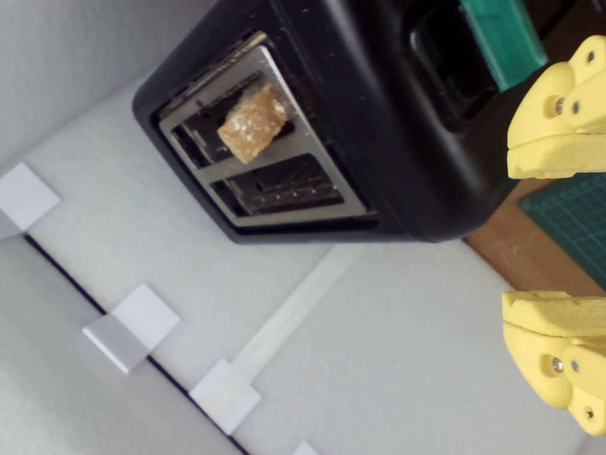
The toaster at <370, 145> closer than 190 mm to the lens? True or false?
false
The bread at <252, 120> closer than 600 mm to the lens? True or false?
true
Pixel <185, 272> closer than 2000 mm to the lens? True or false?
true
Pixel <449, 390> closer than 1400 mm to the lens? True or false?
true
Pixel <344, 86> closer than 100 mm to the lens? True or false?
false
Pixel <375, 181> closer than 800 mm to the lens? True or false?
true
